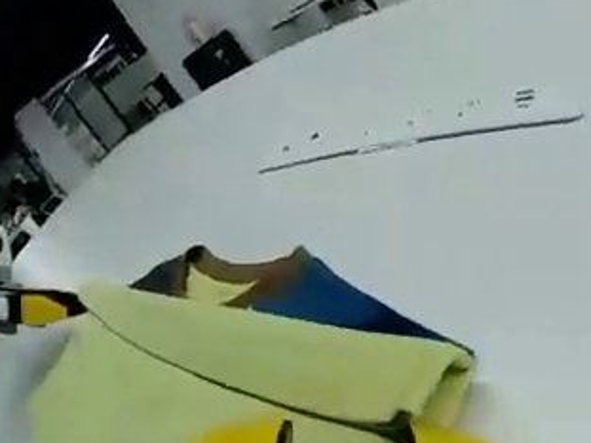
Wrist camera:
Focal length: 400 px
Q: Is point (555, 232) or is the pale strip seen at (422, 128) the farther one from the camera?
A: pale strip seen at (422, 128)
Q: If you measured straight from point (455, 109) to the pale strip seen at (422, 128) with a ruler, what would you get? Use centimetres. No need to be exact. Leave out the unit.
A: 3
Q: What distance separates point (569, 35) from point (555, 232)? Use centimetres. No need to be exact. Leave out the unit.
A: 26
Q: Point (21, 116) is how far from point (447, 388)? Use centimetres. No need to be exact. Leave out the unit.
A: 630
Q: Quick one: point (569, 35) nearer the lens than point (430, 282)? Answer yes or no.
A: no
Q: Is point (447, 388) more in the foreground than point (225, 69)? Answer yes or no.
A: yes
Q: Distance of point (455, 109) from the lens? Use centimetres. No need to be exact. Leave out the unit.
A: 28
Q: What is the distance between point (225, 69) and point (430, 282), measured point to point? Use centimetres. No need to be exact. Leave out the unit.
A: 255
